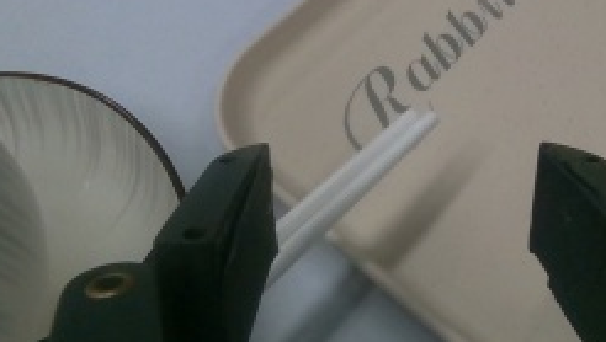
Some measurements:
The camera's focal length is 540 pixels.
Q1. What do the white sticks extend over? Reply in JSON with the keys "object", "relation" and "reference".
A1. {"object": "white sticks", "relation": "over", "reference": "beige tray"}

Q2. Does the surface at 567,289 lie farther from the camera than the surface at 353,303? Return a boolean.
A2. False

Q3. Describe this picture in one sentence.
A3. A dark gripper is near a pair of thin white sticks that reach over a beige tray with grey lettering, with a dark-rimmed bowl off to the left.

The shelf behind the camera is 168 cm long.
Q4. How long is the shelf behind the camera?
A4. 168 cm

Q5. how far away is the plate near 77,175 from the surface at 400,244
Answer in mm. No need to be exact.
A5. ~104mm

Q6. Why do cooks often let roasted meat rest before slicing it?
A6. Resting helps the meat keep more of its juices when it is cut.

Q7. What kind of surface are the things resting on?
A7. They are on a plain, pale bluish-grey surface.

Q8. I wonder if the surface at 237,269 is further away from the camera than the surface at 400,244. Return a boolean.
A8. False

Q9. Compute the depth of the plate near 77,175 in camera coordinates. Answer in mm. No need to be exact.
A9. ~177mm

